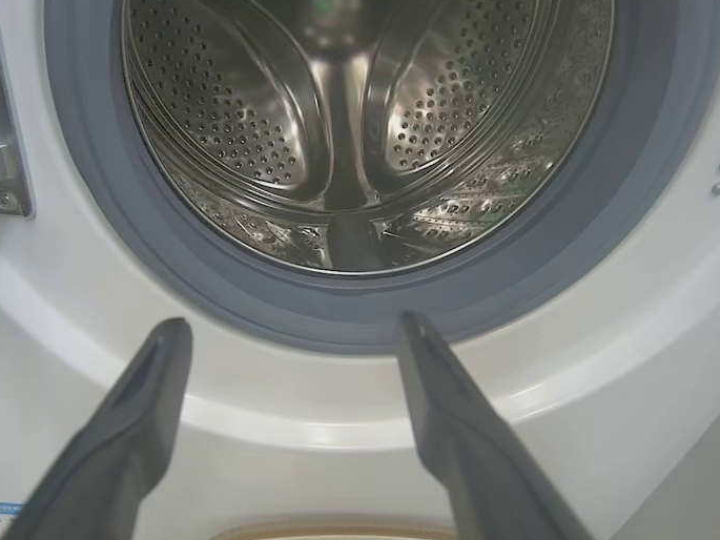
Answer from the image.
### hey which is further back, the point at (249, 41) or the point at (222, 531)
point at (249, 41)

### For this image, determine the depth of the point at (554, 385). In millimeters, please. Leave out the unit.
375

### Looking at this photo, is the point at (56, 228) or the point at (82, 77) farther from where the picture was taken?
point at (56, 228)

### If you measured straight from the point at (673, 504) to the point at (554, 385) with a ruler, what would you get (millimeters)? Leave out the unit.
405

